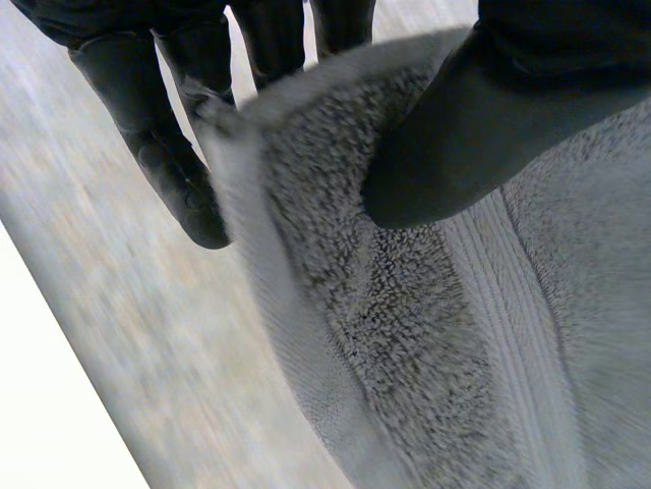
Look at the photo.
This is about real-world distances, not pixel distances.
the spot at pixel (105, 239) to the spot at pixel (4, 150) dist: 17 cm.
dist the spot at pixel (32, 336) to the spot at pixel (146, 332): 13 cm.
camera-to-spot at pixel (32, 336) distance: 47 cm.
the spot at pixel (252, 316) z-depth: 55 cm.
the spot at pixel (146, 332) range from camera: 53 cm.
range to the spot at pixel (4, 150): 51 cm.
